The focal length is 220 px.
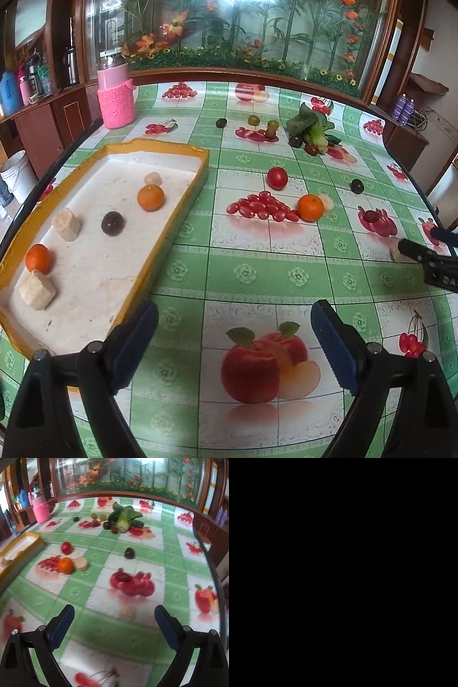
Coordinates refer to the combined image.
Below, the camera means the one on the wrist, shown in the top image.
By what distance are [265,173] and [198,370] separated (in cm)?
27.6

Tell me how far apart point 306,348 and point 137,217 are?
0.757 feet

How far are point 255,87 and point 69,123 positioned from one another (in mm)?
1248

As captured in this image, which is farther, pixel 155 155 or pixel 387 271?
pixel 155 155

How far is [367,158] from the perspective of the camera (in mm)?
431

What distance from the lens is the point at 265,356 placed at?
161 mm

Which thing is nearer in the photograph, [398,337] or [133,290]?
[133,290]

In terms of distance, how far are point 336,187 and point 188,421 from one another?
1.214 feet

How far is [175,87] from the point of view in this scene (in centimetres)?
48.1

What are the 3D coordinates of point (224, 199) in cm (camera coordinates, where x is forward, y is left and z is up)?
(27.5, 0.7, 3.7)

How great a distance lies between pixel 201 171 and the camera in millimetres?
246

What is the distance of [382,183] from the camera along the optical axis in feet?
1.205

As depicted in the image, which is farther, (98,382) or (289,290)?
(289,290)

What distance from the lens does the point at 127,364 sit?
66 millimetres

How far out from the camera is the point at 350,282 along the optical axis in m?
0.217

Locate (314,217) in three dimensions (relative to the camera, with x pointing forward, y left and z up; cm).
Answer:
(25.3, -10.6, 1.6)

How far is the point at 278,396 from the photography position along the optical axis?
139mm
